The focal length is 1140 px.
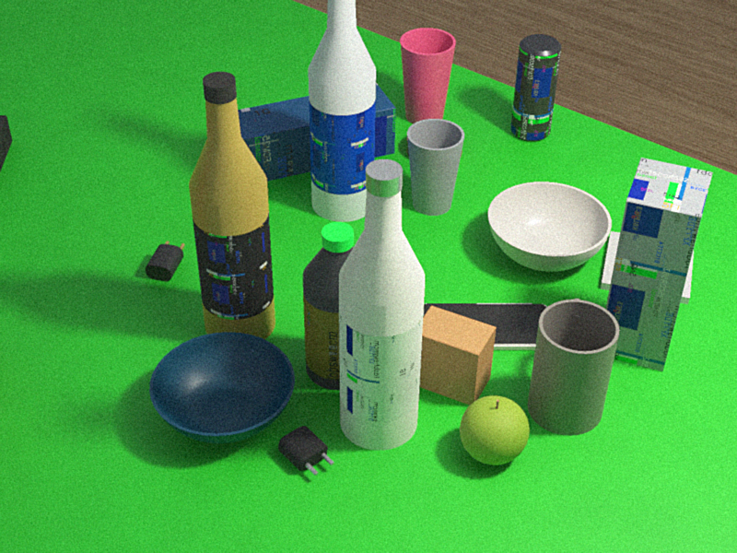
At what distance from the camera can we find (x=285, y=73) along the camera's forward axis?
64.49 inches

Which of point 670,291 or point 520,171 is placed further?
point 520,171

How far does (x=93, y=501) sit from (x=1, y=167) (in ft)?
1.869

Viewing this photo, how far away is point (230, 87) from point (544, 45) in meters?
0.543

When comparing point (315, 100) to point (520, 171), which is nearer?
point (315, 100)

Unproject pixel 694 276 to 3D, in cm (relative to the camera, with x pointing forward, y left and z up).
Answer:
(129.8, -37.1, -0.1)

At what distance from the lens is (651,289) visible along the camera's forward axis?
112.1 cm

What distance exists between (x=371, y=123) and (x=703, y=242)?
0.417 metres

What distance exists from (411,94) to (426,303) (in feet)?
1.227

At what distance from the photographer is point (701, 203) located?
1066mm

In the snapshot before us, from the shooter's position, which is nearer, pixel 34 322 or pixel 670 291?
pixel 670 291

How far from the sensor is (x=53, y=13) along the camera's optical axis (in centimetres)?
177.2

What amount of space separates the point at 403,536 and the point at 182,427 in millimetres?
228

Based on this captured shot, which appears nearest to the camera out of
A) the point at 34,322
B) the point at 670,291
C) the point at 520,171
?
the point at 670,291

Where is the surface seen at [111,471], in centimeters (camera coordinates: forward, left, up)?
(107.3, 24.2, -18.4)

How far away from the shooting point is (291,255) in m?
1.321

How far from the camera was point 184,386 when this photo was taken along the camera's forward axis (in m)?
1.141

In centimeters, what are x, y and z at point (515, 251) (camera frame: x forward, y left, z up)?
(126.1, -16.3, 2.8)

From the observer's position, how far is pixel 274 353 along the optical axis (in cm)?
114.3

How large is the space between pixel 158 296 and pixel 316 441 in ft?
0.966

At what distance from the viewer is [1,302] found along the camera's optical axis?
1254 mm

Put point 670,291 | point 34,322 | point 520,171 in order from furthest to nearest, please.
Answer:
point 520,171 → point 34,322 → point 670,291

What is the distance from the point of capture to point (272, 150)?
140.7 cm
